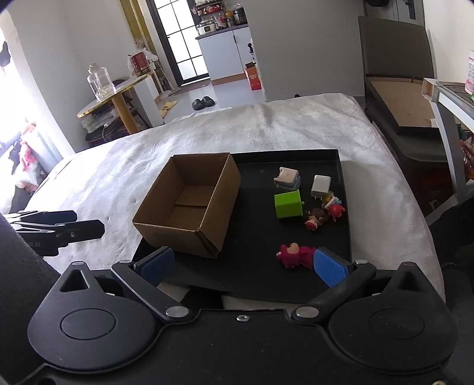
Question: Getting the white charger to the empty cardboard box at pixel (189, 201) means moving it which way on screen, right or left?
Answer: left

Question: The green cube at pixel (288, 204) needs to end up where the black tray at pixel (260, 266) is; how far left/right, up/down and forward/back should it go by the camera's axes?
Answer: 47 millimetres to the left, 99 millimetres down, 21 millimetres back

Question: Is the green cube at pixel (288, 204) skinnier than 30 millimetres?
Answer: no

